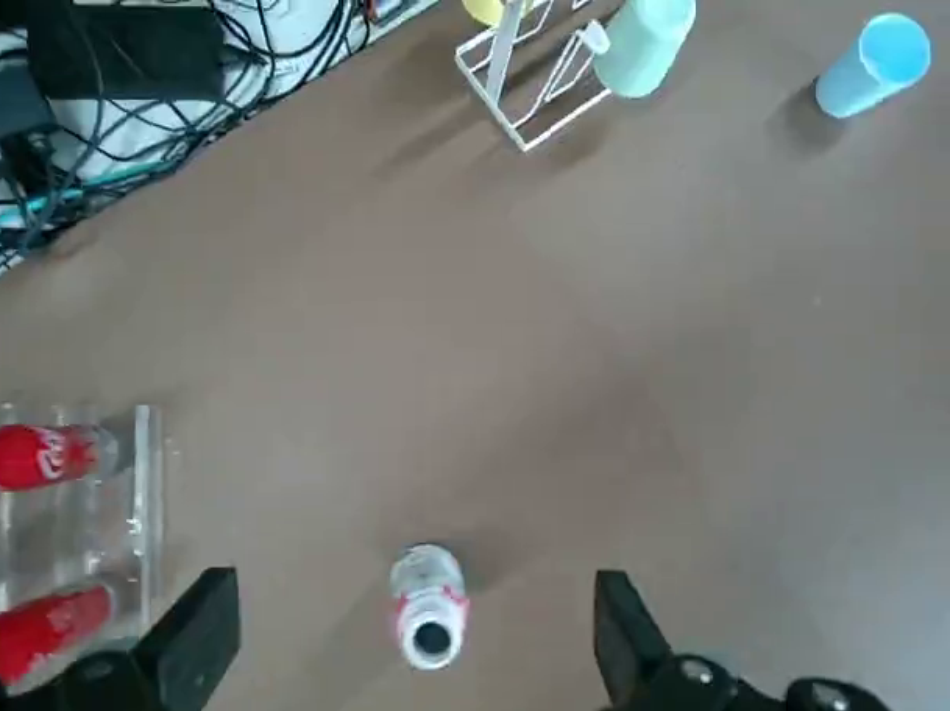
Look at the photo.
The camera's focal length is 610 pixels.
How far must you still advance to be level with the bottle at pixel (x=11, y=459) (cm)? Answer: 26.9 cm
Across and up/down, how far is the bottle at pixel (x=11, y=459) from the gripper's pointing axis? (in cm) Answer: 31.6 cm left, 4.0 cm down
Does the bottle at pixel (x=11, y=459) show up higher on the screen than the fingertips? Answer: yes
